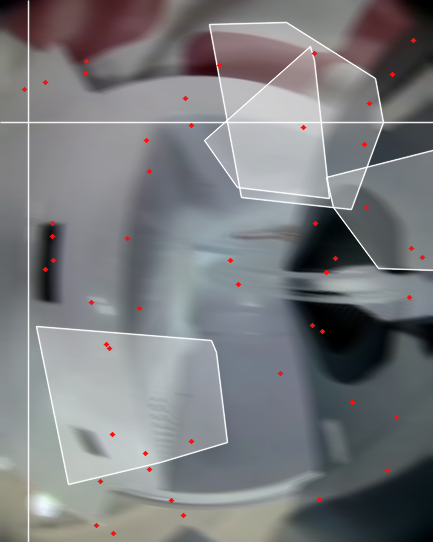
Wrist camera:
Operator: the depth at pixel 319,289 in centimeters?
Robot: 9.6 cm
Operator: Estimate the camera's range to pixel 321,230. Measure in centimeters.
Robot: 6.6 cm
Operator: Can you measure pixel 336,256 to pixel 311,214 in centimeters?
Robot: 3.6 cm
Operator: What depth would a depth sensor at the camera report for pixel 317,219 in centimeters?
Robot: 6.6 cm
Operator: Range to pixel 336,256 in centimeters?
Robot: 8.3 cm
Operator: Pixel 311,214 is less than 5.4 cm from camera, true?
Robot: no
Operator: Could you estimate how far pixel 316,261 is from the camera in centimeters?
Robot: 9.0 cm
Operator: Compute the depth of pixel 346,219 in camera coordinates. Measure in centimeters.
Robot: 5.3 cm
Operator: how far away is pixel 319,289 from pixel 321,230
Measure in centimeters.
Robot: 5.1 cm
